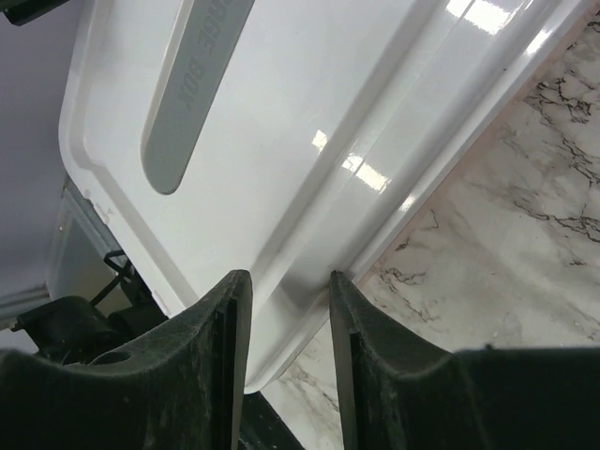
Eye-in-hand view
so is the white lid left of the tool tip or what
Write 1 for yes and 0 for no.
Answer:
0
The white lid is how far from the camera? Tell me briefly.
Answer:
Maybe 5.3 inches.
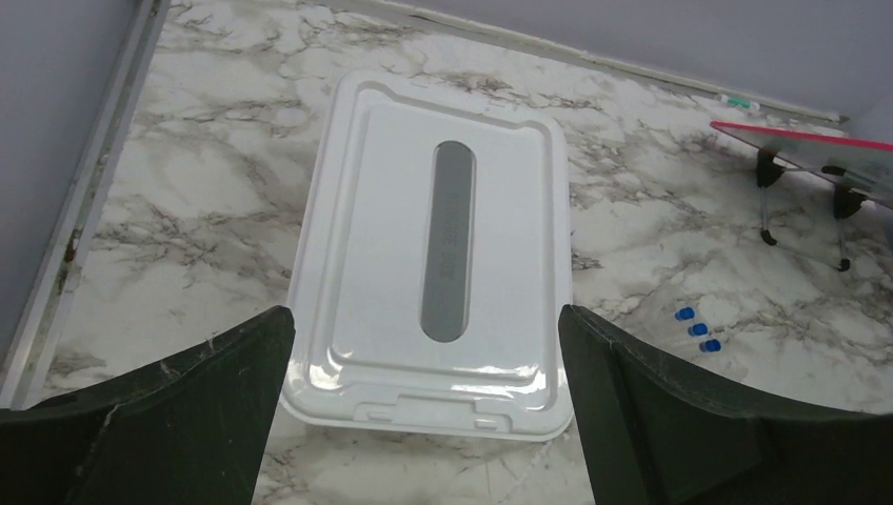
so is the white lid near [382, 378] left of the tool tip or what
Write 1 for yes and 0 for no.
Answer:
1
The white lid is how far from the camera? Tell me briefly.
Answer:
Maybe 12.0 inches.
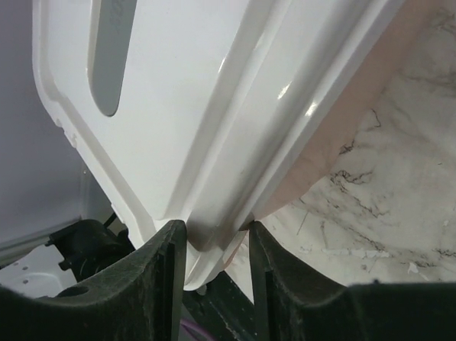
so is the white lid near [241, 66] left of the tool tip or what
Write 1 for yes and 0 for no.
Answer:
0
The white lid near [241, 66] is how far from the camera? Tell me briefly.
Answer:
Maybe 4.9 inches.
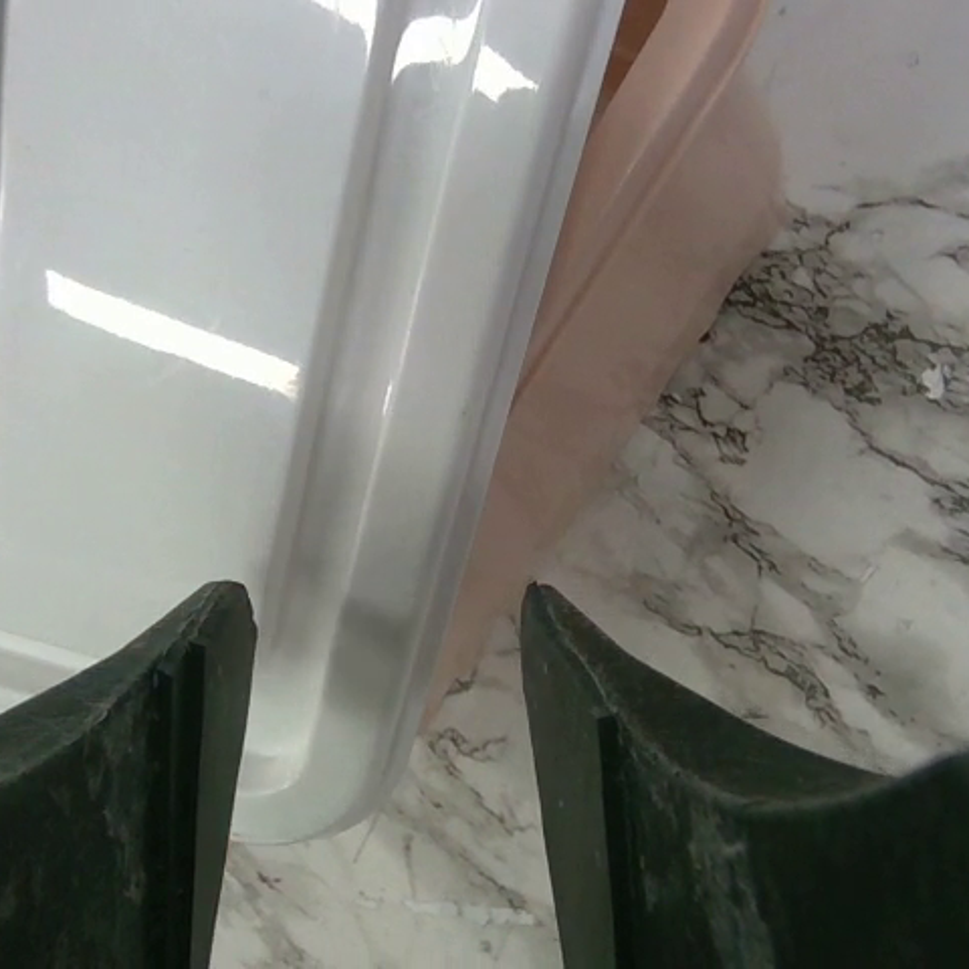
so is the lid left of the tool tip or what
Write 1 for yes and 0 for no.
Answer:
1
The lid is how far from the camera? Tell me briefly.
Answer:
Maybe 5.8 inches.
